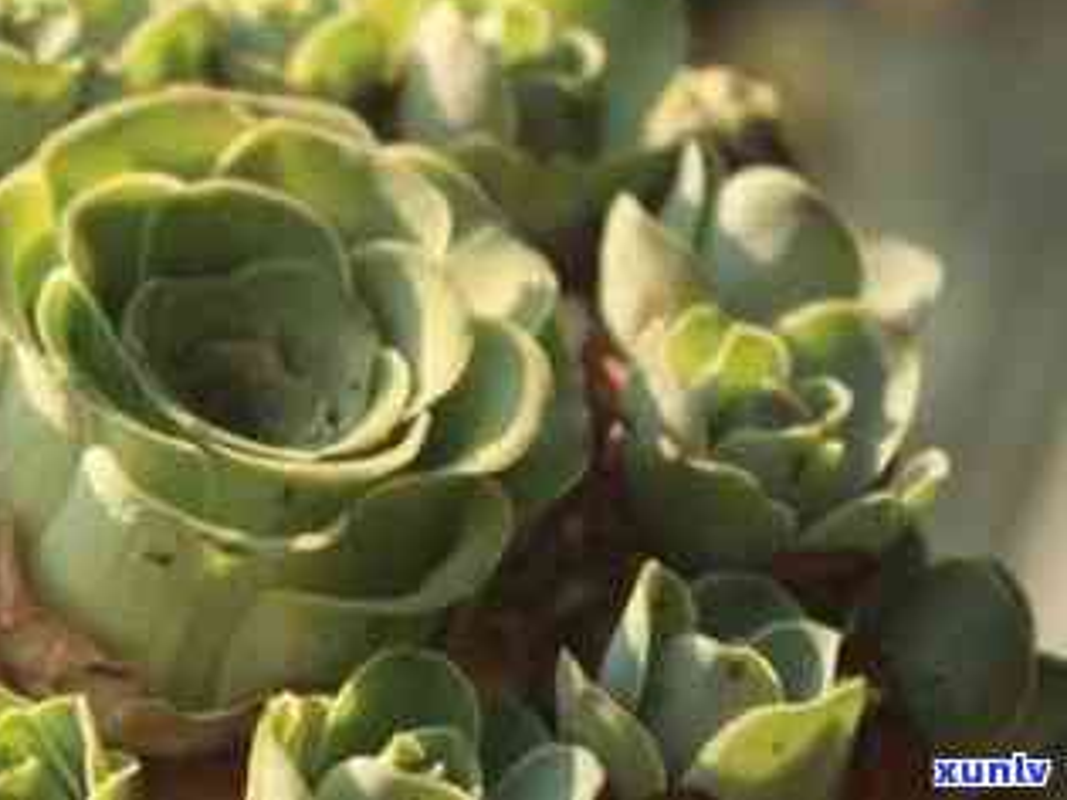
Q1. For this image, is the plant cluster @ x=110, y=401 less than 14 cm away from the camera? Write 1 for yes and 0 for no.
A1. 0

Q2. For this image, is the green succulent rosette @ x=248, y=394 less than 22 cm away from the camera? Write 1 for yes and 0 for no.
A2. 0

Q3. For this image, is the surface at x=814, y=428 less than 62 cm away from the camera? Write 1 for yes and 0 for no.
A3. 1

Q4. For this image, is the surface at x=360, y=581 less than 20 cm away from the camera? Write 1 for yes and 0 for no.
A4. 0

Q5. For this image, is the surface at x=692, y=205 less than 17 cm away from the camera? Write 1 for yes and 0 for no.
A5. 0

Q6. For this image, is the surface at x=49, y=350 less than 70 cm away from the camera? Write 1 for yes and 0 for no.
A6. 1

